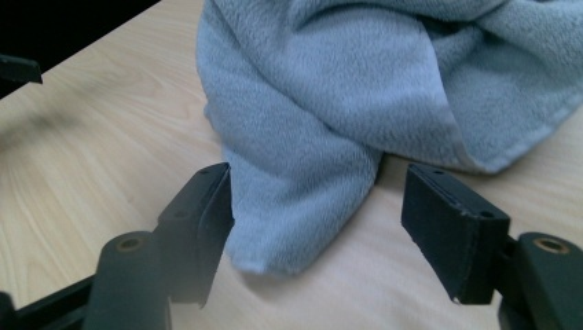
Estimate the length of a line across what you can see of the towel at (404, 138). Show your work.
Actual size ≈ 18.6 cm
Opposite edges: (222, 138), (543, 138)
Size in pixels = 543 - 222 = 321 px
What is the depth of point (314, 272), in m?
0.17
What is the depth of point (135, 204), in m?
0.24
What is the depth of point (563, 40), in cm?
15.2
